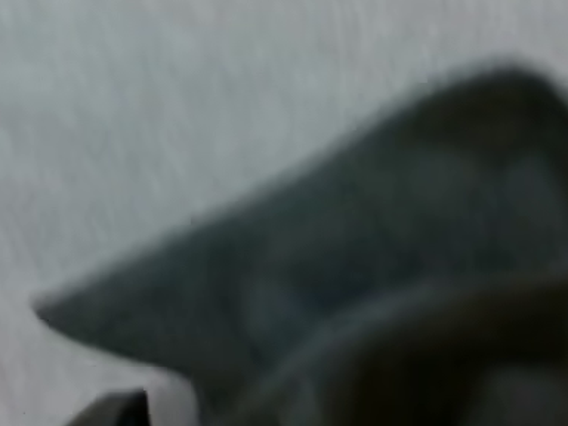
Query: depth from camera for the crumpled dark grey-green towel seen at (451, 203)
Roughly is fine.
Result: 34 cm
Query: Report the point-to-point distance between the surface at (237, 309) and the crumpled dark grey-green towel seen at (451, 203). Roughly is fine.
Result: 9 cm
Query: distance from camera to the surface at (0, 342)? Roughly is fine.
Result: 35 cm
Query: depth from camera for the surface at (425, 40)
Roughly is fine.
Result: 37 cm
